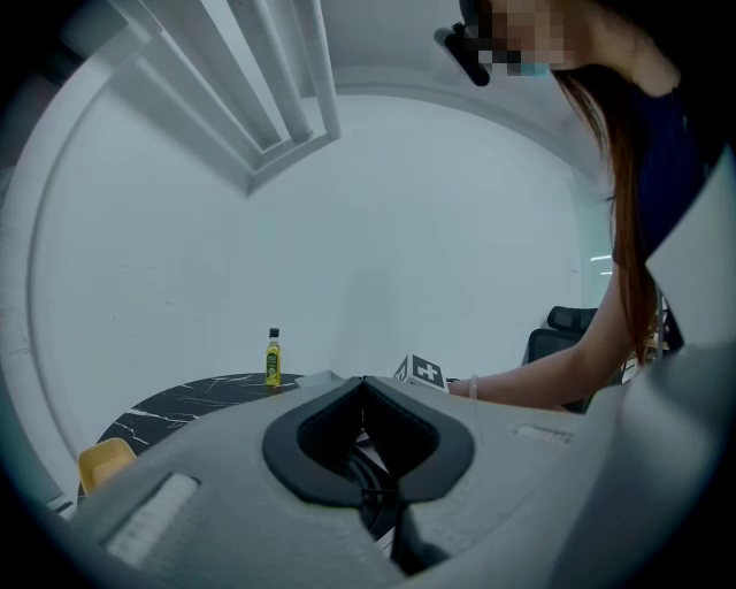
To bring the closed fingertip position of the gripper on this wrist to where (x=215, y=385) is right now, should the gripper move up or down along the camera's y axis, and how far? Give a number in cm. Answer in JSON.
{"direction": "down", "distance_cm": 26.6}

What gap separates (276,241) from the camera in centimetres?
87.7

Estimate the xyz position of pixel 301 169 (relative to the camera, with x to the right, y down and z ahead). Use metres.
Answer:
(-0.377, -0.737, 0.880)

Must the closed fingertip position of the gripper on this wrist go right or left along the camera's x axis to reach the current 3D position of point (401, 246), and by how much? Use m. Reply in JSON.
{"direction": "right", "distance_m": 0.177}

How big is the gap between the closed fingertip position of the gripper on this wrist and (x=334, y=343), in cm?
78.9

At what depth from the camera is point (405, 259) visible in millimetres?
845

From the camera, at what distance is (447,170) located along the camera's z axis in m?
0.844

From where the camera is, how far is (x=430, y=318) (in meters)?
0.838

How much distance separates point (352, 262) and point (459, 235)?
0.587m

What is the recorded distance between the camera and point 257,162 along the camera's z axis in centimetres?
89.5

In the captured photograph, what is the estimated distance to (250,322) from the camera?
2.874 ft

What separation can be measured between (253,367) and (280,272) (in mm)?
582

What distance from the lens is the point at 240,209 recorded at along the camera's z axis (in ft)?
2.865

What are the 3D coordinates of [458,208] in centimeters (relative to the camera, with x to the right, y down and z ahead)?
(51.3, -46.4, 83.8)

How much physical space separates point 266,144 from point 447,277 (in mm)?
1455

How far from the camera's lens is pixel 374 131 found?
870mm

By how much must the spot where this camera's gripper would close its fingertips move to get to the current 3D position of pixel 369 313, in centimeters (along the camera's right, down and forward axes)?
(1.5, 4.8, 73.9)

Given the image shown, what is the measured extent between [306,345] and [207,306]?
1.848 feet

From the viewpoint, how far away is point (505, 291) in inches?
32.44

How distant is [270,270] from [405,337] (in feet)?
2.596

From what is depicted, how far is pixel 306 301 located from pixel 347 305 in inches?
8.47

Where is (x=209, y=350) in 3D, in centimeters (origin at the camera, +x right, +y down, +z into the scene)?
(-82.6, 30.7, 72.1)
